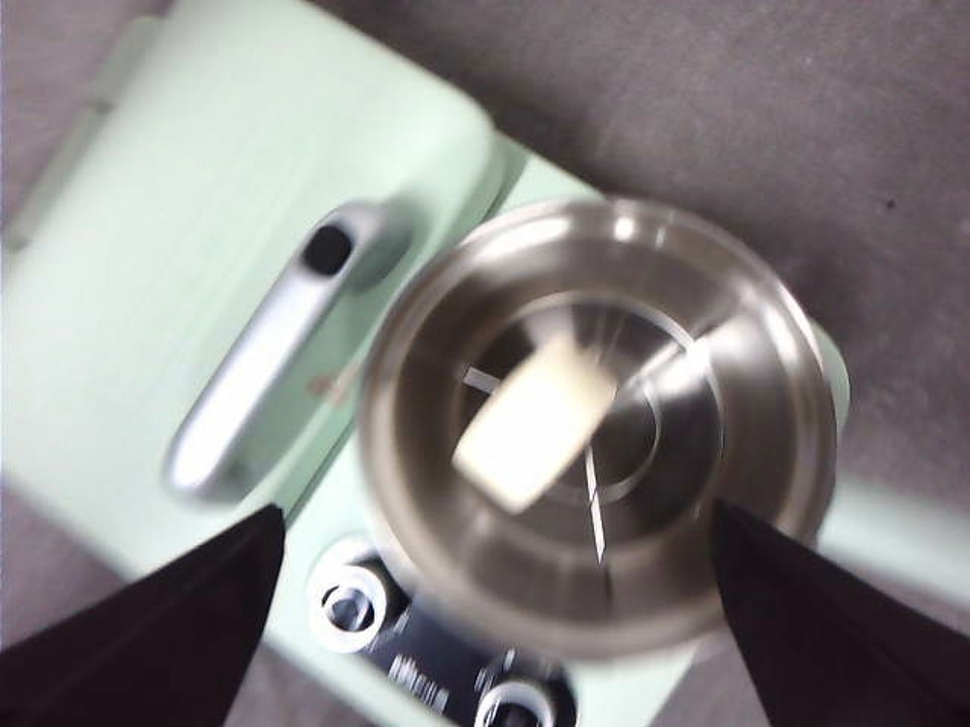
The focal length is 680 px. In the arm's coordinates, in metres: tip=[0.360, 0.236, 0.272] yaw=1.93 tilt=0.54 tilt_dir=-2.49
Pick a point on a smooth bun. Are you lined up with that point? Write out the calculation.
Smooth bun: at (534, 420)
Going straight down, the gripper lands at: (557, 491)
Error right in the picture ~ -0.006 m
Error up in the picture ~ 0.025 m
Picture right, in the arm's axes = (cos(yaw), sin(yaw)) = (cos(1.93), sin(1.93)) = (-0.352, 0.936)
Picture up, in the arm's axes = (-sin(yaw), cos(yaw)) = (-0.936, -0.352)
Move = error right * picture right + error up * picture up = -0.006 * (-0.352, 0.936) + 0.025 * (-0.936, -0.352) = (-0.021, -0.014) m
Target = tip + move = (0.360, 0.236) + (-0.021, -0.014) = (0.339, 0.222) m
Length of the move = sqrt((-0.021)**2 + (-0.014)**2) = 0.025 m
Lined up (within 0.02 m)? 0.025 >= 0.02, so no
